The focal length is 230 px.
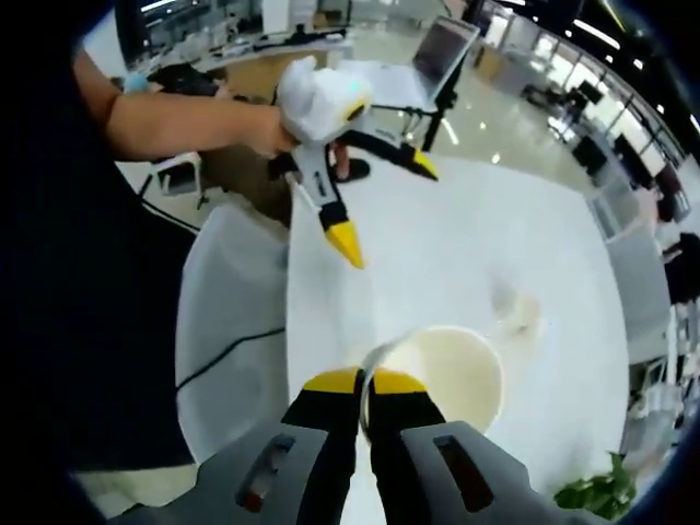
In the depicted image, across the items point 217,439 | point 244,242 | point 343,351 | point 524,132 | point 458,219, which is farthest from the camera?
point 524,132

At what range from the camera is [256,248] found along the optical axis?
36.4 centimetres

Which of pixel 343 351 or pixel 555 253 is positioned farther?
pixel 555 253

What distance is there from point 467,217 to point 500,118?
3472 mm

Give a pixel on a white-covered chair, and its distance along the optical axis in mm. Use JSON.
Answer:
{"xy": [224, 328], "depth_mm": 282}

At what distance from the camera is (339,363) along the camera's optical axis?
358 millimetres

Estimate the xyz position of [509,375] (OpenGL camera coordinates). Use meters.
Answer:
(0.304, -0.225, -0.367)

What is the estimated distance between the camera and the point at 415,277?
16.98 inches

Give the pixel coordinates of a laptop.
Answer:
(444, 49)

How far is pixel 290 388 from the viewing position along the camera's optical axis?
1.094 ft

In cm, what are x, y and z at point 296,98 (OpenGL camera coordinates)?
(-5.1, 13.3, -14.4)

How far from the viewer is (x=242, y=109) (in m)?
0.20

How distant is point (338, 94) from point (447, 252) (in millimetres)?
387

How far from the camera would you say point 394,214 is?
48.3cm

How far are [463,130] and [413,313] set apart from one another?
270.8cm

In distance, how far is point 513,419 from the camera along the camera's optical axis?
1.075ft

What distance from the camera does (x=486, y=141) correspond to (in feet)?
7.20

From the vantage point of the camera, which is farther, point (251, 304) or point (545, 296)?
point (545, 296)

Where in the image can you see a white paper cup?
(444, 372)

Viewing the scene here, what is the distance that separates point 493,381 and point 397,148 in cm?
25.4
